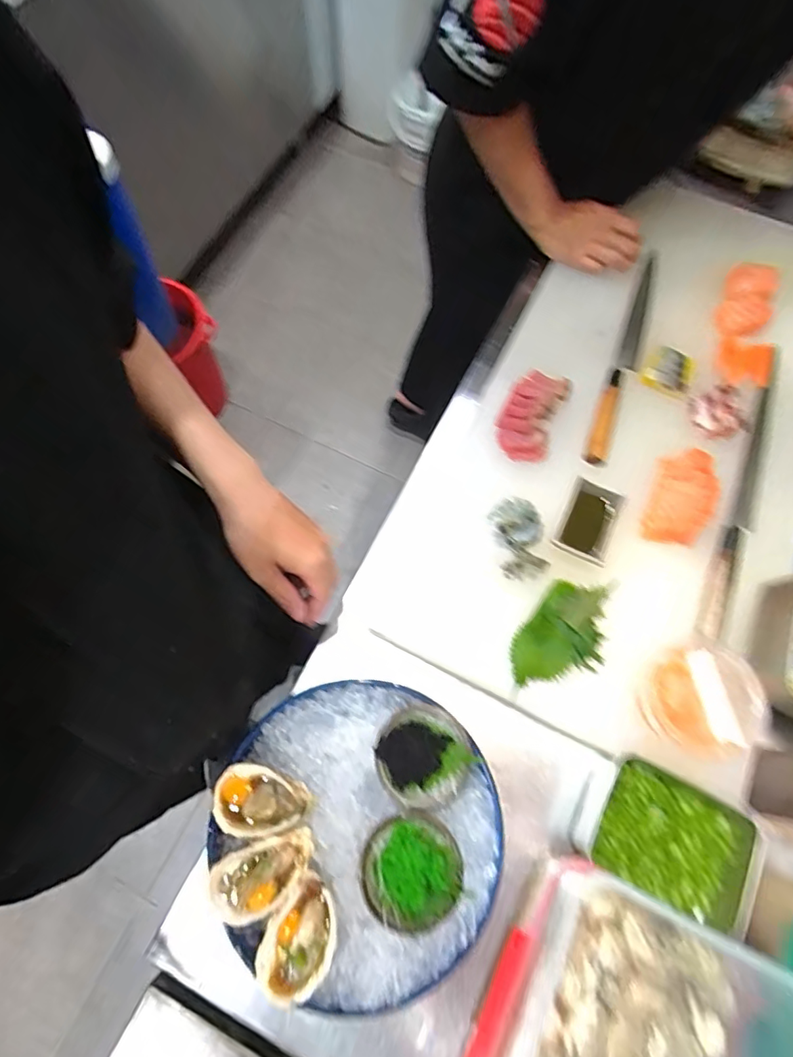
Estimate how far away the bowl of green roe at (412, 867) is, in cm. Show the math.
Endpoints: (413, 813), (413, 936)
Physical size ~ 9.8 cm
Apparent size = 936 - 813 = 123 px
Focal length ~ 510 px
Depth = focal length * physical size / apparent size = 510 * 9.8 / 123 = 40.6 cm
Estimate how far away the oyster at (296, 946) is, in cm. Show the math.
Endpoints: (320, 877), (273, 1002)
Physical size ~ 10.4 cm
Apparent size = sqrt((320 - 273)**2 + (1002 - 877)**2) = 134 px
Depth = focal length * physical size / apparent size = 510 * 10.4 / 134 = 39.6 cm
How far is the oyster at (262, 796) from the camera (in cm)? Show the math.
Endpoints: (212, 800), (312, 800)
Physical size ~ 8.4 cm
Apparent size = 312 - 212 = 100 px
Depth = focal length * physical size / apparent size = 510 * 8.4 / 100 = 42.8 cm
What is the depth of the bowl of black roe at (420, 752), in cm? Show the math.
Endpoints: (422, 705), (422, 810)
Physical size ~ 9.1 cm
Apparent size = 810 - 705 = 105 px
Depth = focal length * physical size / apparent size = 510 * 9.1 / 105 = 44.2 cm
